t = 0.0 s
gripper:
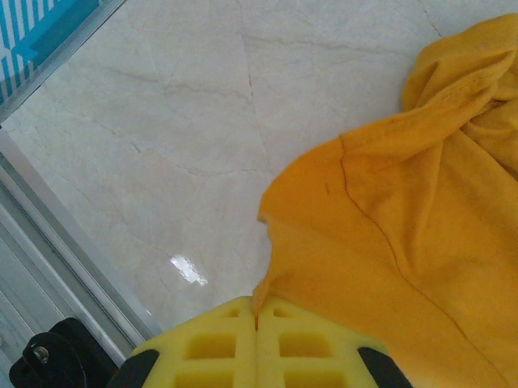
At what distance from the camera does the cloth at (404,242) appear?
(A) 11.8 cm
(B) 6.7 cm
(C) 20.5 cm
C
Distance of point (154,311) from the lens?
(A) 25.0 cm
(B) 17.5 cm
A
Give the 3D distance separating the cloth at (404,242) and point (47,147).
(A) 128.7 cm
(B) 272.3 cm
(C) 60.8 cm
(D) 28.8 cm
D
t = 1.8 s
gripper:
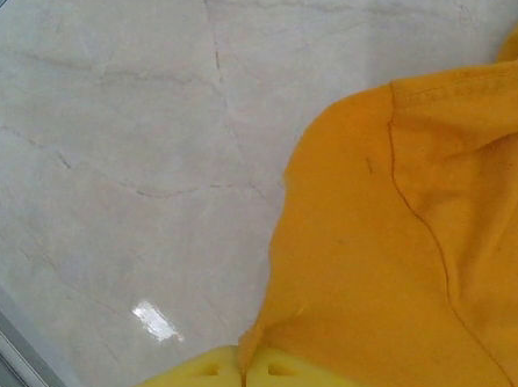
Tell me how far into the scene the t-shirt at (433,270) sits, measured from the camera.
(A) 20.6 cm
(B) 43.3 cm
A
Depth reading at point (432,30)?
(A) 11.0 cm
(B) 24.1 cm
B
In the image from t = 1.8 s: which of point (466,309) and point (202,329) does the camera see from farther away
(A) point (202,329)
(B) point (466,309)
A
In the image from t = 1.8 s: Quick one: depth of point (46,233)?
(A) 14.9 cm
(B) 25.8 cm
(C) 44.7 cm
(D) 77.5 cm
B
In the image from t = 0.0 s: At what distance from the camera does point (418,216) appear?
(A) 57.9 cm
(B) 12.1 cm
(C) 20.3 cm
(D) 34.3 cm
C
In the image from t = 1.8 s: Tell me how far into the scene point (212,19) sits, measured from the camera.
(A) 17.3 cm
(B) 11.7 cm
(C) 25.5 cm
C
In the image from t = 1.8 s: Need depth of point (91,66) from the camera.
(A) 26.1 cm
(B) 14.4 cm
A
